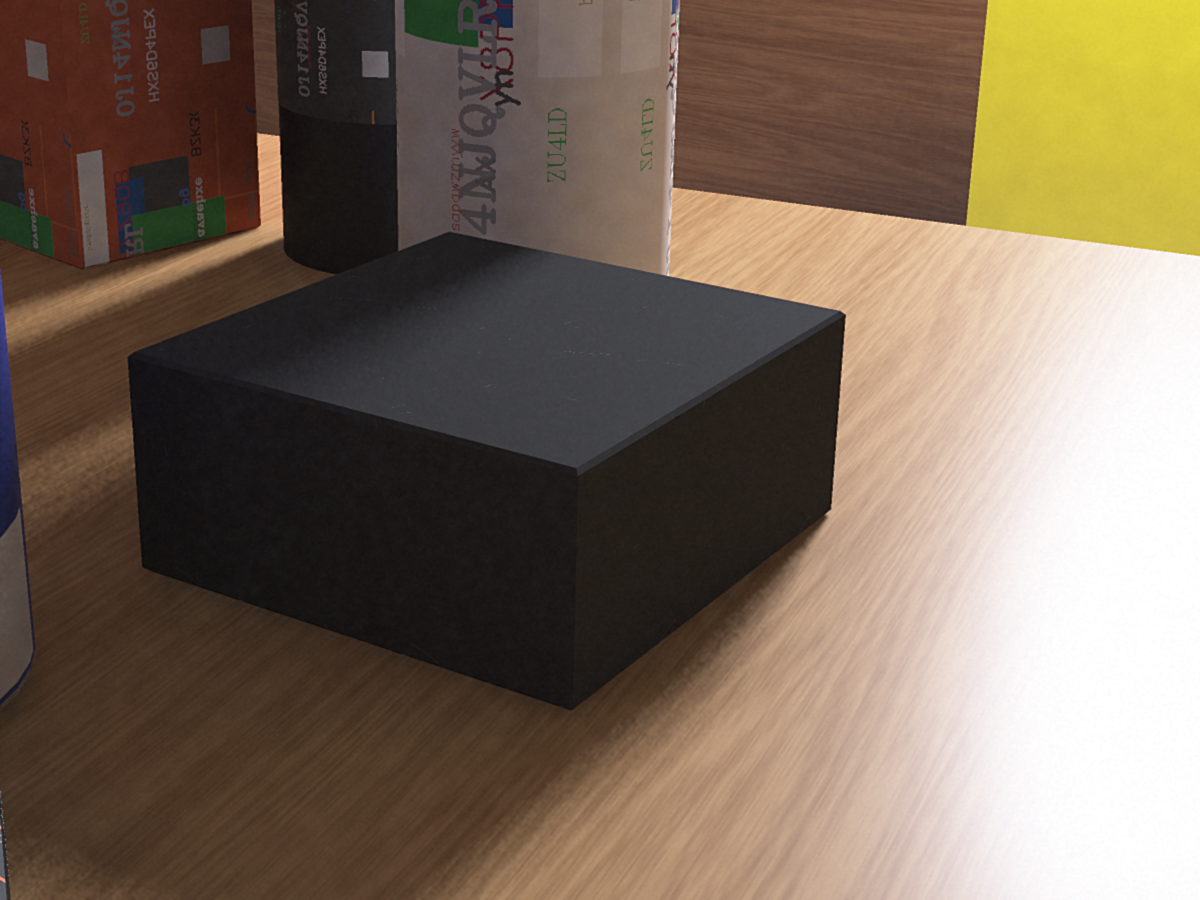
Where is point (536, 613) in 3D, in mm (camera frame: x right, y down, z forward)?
(-10, 25, 301)

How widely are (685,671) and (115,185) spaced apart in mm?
256

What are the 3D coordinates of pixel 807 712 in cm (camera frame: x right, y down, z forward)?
(3.2, 4.1, 30.6)

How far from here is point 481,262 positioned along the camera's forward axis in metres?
0.38

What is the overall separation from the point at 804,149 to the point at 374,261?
2.99 meters

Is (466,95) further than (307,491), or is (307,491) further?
(466,95)

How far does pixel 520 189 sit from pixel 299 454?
126 mm

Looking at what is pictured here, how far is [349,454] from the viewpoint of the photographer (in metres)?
0.31

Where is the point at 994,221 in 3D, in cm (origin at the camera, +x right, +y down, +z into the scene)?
(44.5, -25.8, 223.9)

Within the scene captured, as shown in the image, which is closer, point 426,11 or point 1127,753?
point 1127,753

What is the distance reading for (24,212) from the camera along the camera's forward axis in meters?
0.52

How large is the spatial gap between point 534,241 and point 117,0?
13.9cm

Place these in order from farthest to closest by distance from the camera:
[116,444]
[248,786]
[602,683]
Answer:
[116,444]
[602,683]
[248,786]

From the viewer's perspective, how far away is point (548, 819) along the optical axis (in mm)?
276

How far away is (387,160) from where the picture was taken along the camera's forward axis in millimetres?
494

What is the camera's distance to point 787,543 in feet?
1.19

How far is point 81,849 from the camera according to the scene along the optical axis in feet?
0.88

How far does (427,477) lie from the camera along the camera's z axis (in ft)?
1.00

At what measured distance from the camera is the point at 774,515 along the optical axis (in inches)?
13.91

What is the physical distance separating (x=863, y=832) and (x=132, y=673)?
0.386 feet

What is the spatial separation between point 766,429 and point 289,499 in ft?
0.27

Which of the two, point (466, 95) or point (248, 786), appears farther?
point (466, 95)

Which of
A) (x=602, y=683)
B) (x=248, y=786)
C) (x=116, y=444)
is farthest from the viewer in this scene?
(x=116, y=444)
